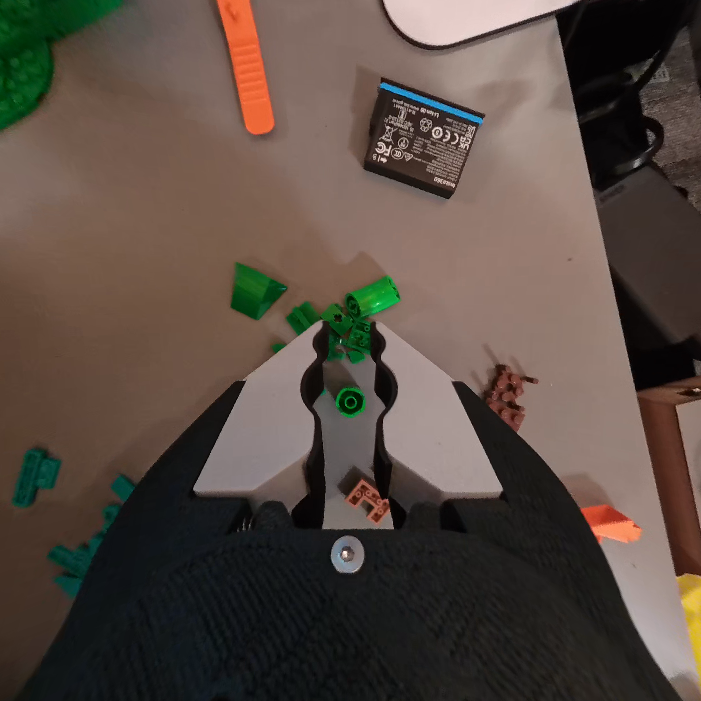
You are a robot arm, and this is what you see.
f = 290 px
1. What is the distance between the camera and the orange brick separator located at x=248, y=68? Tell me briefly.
Depth: 6.0 inches.
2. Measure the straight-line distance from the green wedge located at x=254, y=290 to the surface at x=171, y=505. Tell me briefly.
4.5 inches or so.
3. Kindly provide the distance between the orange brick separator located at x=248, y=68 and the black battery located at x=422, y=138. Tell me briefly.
Straight line: 3.8 inches.
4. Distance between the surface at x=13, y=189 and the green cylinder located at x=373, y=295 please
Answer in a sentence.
I get 8.0 inches.
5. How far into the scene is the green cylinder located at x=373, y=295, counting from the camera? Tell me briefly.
Roughly 6.0 inches.
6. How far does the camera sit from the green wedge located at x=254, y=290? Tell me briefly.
Looks like 6.2 inches.
